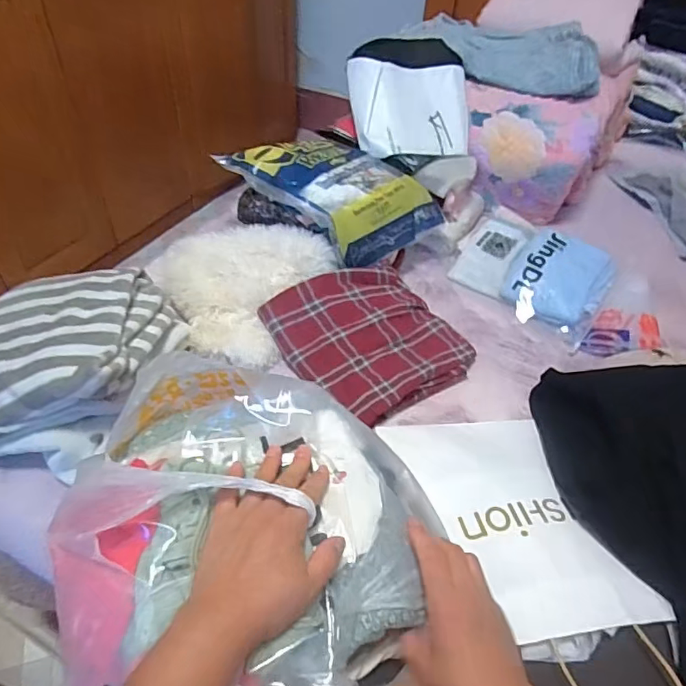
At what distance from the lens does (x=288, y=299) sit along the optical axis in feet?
2.83

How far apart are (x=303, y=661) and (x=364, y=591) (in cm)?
6.6

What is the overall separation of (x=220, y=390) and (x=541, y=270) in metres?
0.67

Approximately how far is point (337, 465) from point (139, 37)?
1491 mm

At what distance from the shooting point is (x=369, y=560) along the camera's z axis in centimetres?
42.0

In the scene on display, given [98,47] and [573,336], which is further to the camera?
[98,47]

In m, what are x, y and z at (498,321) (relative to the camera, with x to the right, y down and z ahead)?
(0.288, -0.040, 0.953)

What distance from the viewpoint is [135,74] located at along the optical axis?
1465 millimetres

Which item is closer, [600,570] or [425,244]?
[600,570]

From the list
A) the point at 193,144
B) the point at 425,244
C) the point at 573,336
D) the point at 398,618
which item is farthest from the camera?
the point at 193,144

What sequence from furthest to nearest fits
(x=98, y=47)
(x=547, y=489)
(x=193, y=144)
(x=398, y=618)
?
(x=193, y=144)
(x=98, y=47)
(x=547, y=489)
(x=398, y=618)

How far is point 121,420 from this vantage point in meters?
0.48

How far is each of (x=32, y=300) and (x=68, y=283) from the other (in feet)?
0.18

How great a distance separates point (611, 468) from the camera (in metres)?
0.69

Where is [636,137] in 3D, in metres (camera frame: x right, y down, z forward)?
(0.915, -0.640, 1.613)

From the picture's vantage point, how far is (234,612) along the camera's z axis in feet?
1.12

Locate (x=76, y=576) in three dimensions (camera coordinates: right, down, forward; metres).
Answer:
(-0.197, 0.172, 0.382)

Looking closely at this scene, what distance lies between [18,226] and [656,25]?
185.4 centimetres

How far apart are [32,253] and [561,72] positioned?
1357 mm

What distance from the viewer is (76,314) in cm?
71.2

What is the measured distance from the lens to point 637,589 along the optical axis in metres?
0.56

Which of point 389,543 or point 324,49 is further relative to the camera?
point 324,49

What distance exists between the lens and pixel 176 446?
0.47 meters
